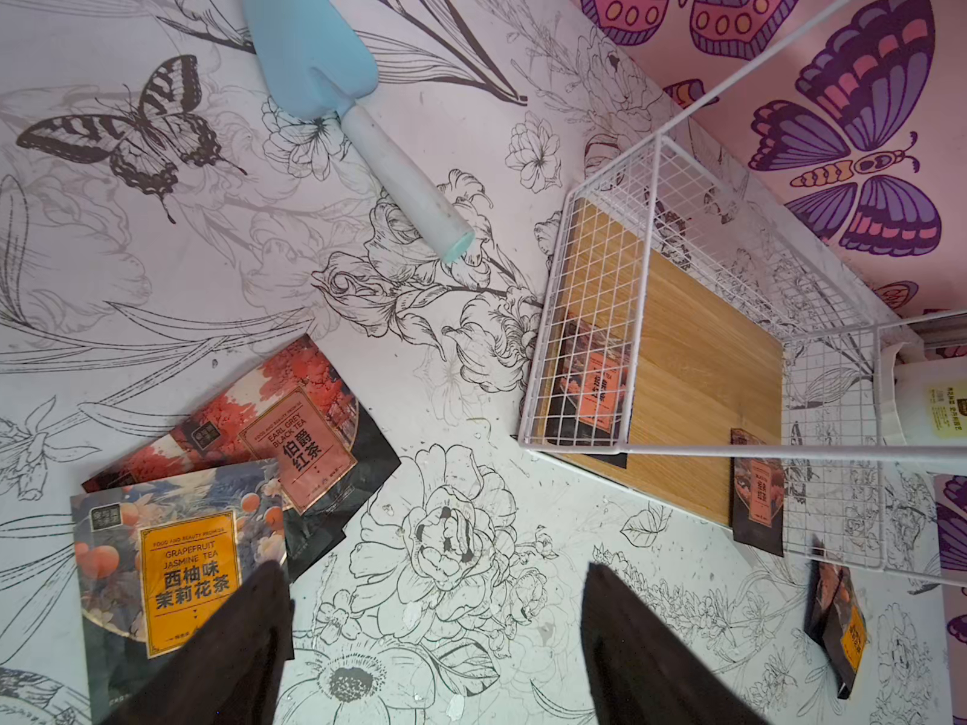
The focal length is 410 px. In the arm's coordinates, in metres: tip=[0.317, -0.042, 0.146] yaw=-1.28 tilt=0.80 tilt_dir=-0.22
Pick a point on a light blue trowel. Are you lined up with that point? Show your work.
Light blue trowel: pixel (318, 64)
Spot straight below the gripper: (322, 510)
Gap right in the picture ≈ -0.017 m
Gap up in the picture ≈ 0.245 m
Picture right, in the arm's axes = (cos(yaw), sin(yaw)) = (cos(-1.28), sin(-1.28)) = (0.287, -0.958)
Picture up, in the arm's axes = (-sin(yaw), cos(yaw)) = (0.958, 0.287)
Move = gap right · picture right + gap up · picture up = -0.017 · (0.287, -0.958) + 0.245 · (0.958, 0.287) = (0.230, 0.087) m
Goal = tip + move = (0.317, -0.042) + (0.230, 0.087) = (0.547, 0.045) m
Distance to move = √(0.230² + 0.087²) = 0.246 m
Lined up (within 0.02 m)? 0.246 ≥ 0.02, so no
